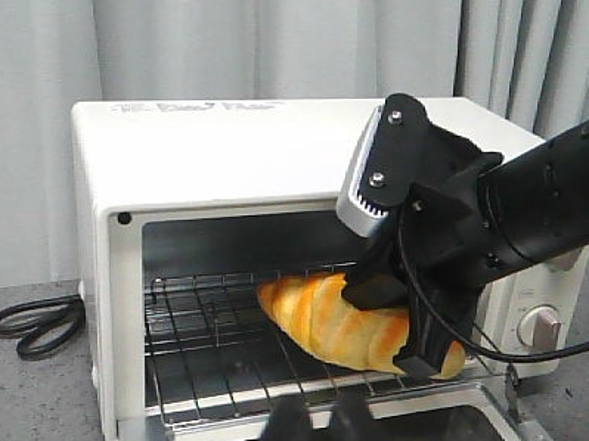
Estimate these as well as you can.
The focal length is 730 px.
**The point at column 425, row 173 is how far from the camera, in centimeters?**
35.8 centimeters.

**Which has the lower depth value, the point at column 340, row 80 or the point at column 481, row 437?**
The point at column 481, row 437.

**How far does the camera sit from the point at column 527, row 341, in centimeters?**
53.7 centimeters.

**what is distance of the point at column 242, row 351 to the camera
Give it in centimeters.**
56.7 centimeters.

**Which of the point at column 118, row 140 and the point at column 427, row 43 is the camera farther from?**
The point at column 427, row 43.

